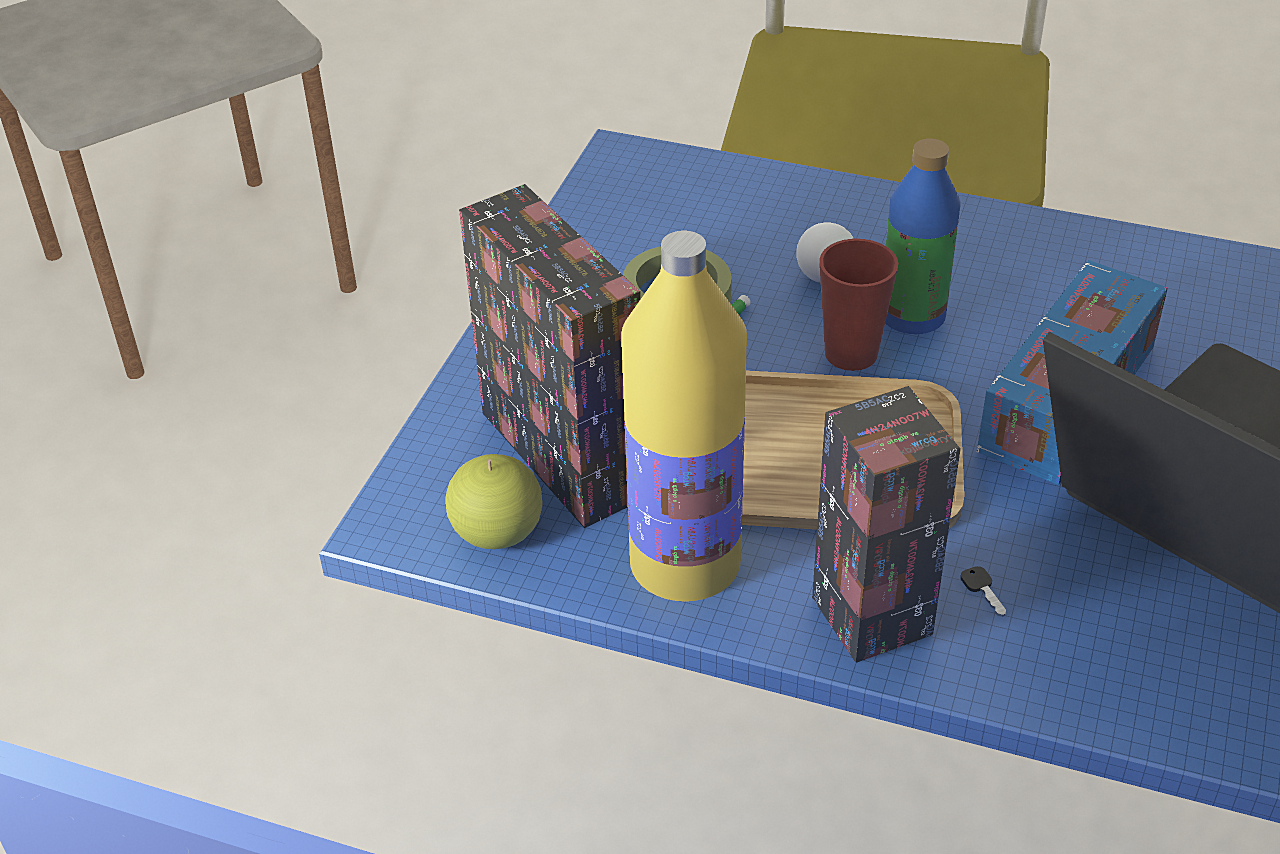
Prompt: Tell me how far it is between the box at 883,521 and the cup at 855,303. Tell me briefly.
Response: Around 0.33 metres, point to point.

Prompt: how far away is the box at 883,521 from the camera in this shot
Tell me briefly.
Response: 1.17 metres, roughly.

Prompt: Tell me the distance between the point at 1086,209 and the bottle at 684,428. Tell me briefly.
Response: About 1.99 metres.

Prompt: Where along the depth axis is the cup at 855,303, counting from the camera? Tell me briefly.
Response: Roughly 1.45 metres from the viewpoint.

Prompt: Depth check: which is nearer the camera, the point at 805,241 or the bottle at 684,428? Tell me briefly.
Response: I'd say the bottle at 684,428.

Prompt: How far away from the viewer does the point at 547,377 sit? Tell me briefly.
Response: The point at 547,377 sits about 1.31 metres away.

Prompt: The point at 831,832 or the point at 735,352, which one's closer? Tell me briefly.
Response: That would be the point at 735,352.

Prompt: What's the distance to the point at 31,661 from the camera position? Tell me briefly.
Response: Looks like 2.29 metres.

